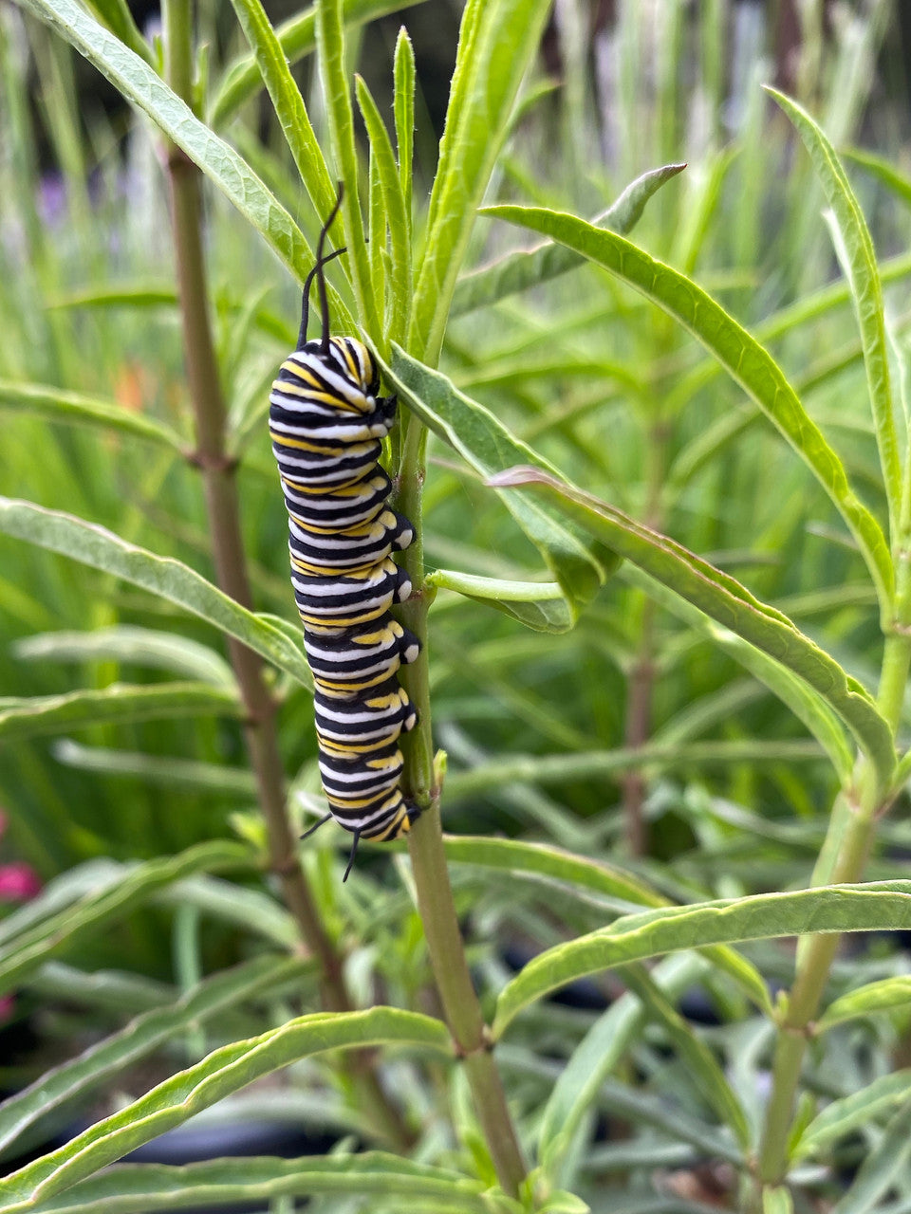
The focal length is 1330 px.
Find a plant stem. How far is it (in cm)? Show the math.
Pixel: (432, 857)
Endpoints: (407, 420), (511, 1191)
Apparent size = √((511 - 407)² + (1191 - 420)²) = 778 px
Actual size ≈ 7.2 cm
Distance from the camera = focal length · actual size / apparent size = 1330 · 7.2 / 778 = 12.3 cm
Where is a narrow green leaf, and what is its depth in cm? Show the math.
Pixel: (733, 359)
Endpoints: (521, 207), (893, 589)
Apparent size = √((893 - 521)² + (589 - 207)²) = 533 px
Actual size ≈ 4.3 cm
Distance from the camera = focal length · actual size / apparent size = 1330 · 4.3 / 533 = 10.7 cm
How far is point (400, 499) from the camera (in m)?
0.11
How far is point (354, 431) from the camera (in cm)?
11.3
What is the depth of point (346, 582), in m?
0.12
